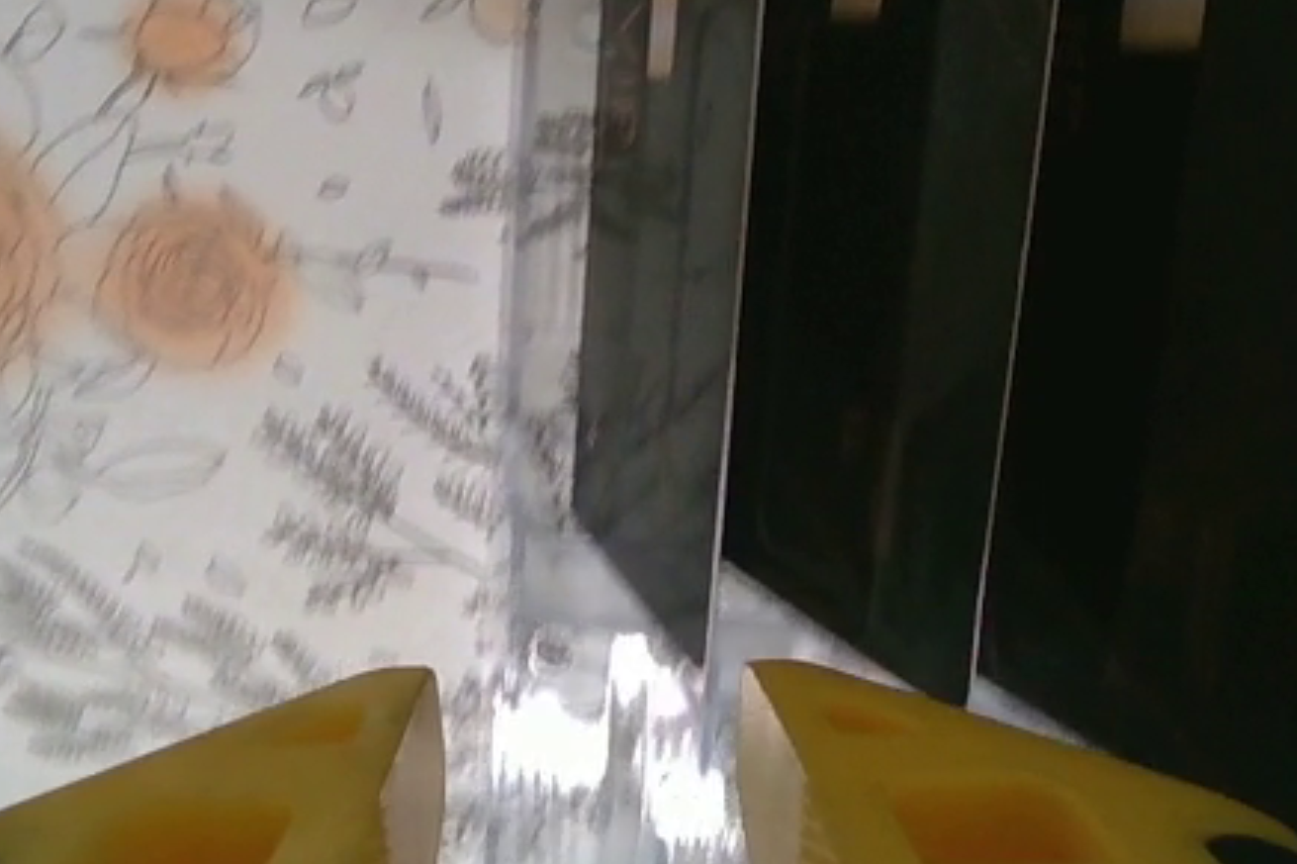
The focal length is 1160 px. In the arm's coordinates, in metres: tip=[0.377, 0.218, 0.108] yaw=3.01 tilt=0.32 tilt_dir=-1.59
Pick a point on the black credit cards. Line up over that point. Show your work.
Black credit cards: at (897, 247)
Spot straight below the gripper: (604, 469)
Offset right in the picture ≈ 0.032 m
Offset up in the picture ≈ 0.034 m
Picture right, in the arm's axes = (cos(yaw), sin(yaw)) = (cos(3.01), sin(3.01)) = (-0.991, 0.131)
Picture up, in the arm's axes = (-sin(yaw), cos(yaw)) = (-0.131, -0.991)
Move = offset right × picture right + offset up × picture up = 0.032 × (-0.991, 0.131) + 0.034 × (-0.131, -0.991) = (-0.036, -0.030) m
New position = tip + move = (0.377, 0.218) + (-0.036, -0.030) = (0.341, 0.188) m
Distance to move = √((-0.036)² + (-0.030)²) = 0.047 m
Lined up before the move (within 0.02 m)? 0.047 ≥ 0.02, so no
